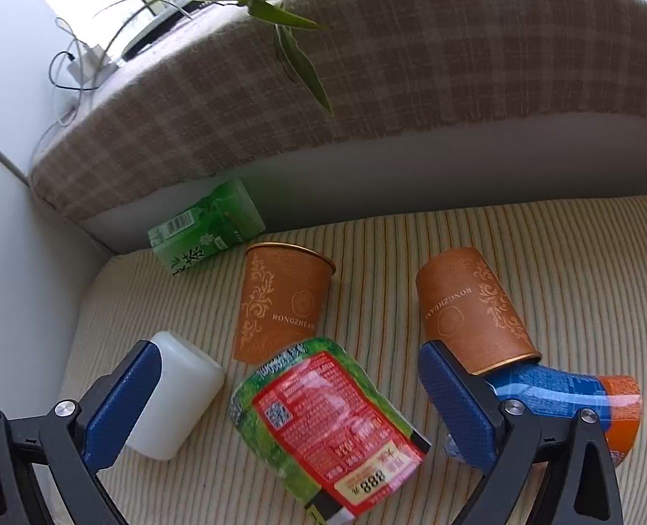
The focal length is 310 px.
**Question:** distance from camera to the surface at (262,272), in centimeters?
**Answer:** around 20.3 centimeters

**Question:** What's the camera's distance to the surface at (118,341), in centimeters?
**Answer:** around 30.1 centimeters

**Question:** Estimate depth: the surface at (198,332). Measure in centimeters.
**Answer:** around 27.4 centimeters

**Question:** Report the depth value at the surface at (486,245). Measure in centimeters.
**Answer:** around 22.7 centimeters

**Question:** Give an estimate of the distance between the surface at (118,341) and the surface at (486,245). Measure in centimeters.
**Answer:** around 39.9 centimeters

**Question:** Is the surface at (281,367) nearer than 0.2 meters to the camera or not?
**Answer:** yes

